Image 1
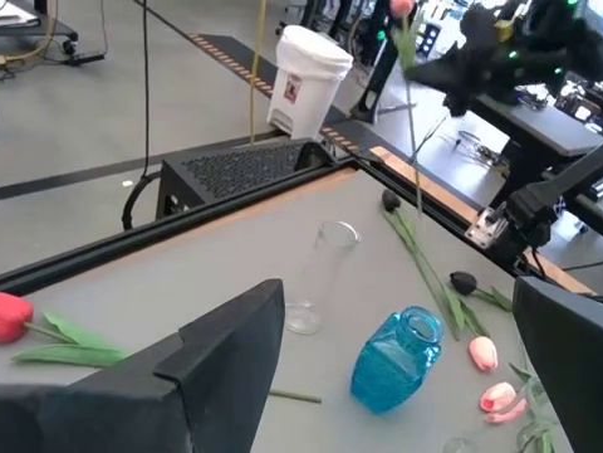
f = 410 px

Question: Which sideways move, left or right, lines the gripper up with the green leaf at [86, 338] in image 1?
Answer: Left

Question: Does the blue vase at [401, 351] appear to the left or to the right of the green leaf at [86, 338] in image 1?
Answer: Right

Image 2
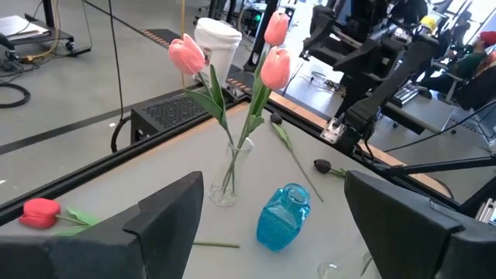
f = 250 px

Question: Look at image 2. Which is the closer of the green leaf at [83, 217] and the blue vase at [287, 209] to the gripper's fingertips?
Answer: The blue vase

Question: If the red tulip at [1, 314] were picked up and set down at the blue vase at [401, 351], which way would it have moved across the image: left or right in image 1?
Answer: Right

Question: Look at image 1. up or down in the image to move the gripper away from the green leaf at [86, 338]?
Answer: Up

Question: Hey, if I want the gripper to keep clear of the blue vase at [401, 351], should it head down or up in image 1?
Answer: Up

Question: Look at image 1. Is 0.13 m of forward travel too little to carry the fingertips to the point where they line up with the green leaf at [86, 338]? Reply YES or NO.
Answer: YES

